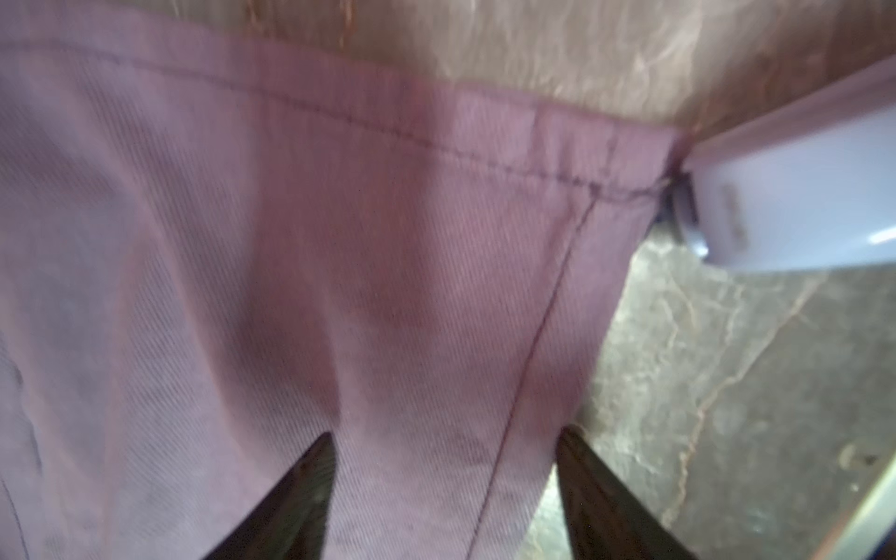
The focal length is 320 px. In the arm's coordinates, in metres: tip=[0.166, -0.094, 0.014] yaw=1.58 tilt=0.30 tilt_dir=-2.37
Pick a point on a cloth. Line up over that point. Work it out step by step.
Cloth: at (306, 243)
Going straight down, the gripper lands at: (443, 434)
Gap right in the picture ≈ -0.040 m
Gap up in the picture ≈ 0.056 m
Picture right, in the arm's axes = (cos(yaw), sin(yaw)) = (cos(1.58), sin(1.58)) = (-0.009, 1.000)
Picture up, in the arm's axes = (-sin(yaw), cos(yaw)) = (-1.000, -0.009)
Move = gap right · picture right + gap up · picture up = -0.040 · (-0.009, 1.000) + 0.056 · (-1.000, -0.009) = (-0.056, -0.041) m
New position = tip + move = (0.166, -0.094) + (-0.056, -0.041) = (0.110, -0.135) m
Distance to move = √((-0.056)² + (-0.041)²) = 0.069 m
Lined up already (within 0.02 m)? 0.069 ≥ 0.02, so no
